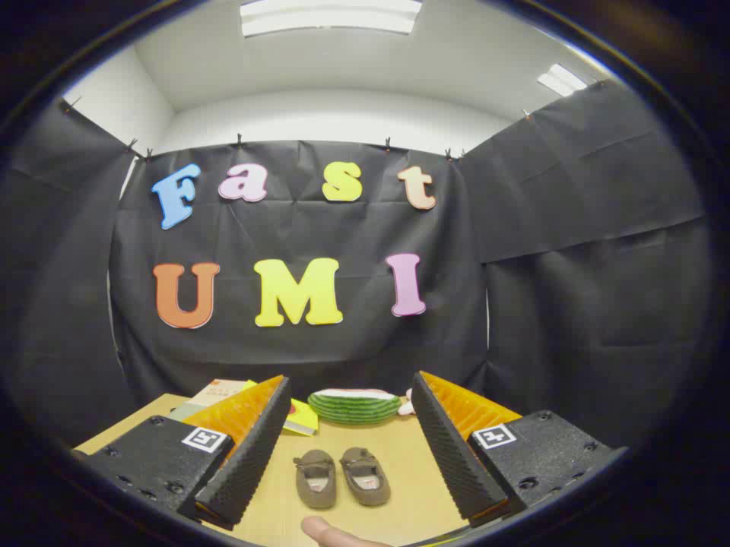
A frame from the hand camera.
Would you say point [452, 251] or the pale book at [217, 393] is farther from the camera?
point [452, 251]
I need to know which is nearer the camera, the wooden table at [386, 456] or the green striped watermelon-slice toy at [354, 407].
the wooden table
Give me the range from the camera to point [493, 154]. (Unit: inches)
about 38.4 in
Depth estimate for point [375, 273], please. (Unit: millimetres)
about 1053 mm
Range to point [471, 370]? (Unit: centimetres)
about 101.8 cm
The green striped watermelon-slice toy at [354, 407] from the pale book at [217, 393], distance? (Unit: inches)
about 18.3 in
